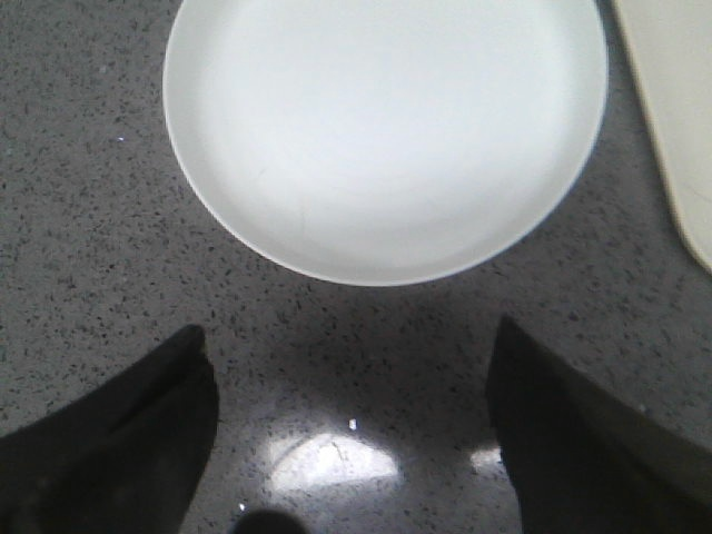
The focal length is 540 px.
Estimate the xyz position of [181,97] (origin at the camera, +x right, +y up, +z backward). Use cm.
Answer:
(-7.9, 6.5, -24.6)

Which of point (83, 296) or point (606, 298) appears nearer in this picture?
point (606, 298)

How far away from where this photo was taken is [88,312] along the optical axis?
0.246 metres

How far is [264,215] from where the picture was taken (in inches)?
9.31

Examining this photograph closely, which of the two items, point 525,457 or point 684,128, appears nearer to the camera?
point 525,457

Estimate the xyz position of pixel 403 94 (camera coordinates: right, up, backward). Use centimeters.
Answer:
(2.1, 6.7, -24.8)

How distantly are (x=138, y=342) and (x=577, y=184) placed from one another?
200 millimetres

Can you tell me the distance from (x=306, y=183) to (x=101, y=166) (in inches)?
3.98

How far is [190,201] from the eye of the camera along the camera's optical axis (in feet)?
0.831

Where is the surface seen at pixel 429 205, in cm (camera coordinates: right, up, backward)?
(3.1, 1.6, -23.2)

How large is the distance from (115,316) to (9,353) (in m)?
0.052

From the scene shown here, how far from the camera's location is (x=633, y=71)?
0.758 feet

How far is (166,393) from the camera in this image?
0.302ft

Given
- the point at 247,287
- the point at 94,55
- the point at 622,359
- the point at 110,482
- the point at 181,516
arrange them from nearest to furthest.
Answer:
the point at 110,482 < the point at 181,516 < the point at 622,359 < the point at 247,287 < the point at 94,55

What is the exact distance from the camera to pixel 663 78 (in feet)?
0.761

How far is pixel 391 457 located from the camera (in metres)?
0.215

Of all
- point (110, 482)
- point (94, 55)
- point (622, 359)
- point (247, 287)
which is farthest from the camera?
point (94, 55)

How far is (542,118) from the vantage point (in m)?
0.235

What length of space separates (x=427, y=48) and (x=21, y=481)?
23.2 centimetres

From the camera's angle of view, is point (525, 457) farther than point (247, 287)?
No

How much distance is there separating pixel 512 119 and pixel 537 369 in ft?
0.535

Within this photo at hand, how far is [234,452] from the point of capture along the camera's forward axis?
0.224 meters

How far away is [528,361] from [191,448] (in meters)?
0.063
